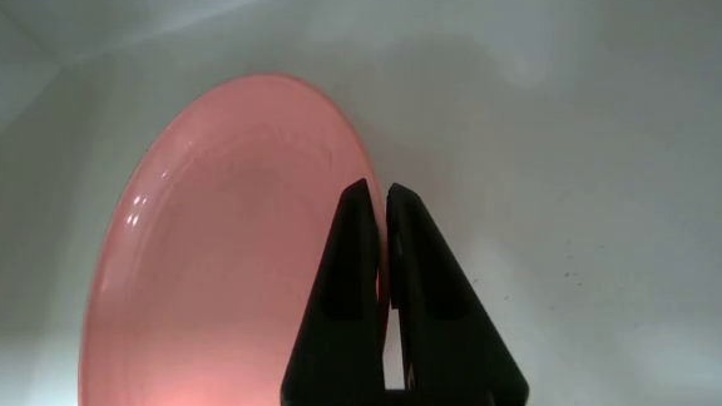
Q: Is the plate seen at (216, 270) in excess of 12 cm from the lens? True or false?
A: True.
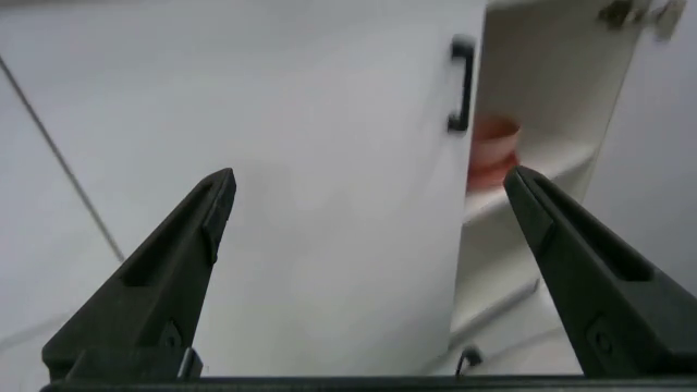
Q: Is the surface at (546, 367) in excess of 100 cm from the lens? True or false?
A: False.
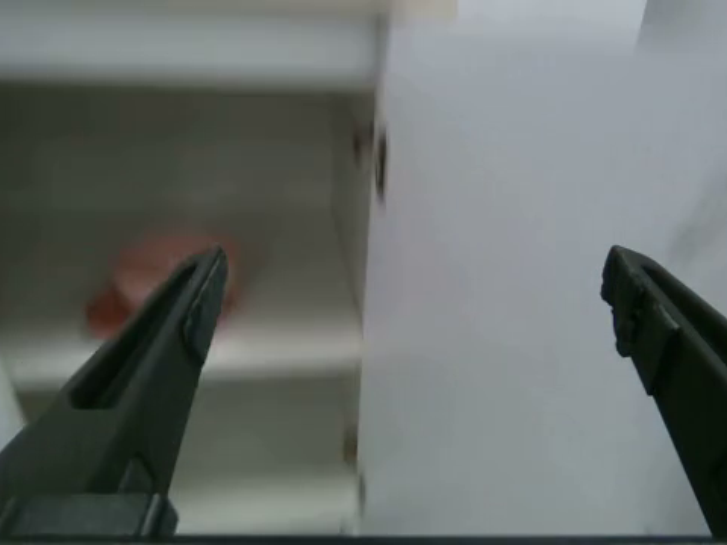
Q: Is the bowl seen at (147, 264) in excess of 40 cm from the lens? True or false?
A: True.
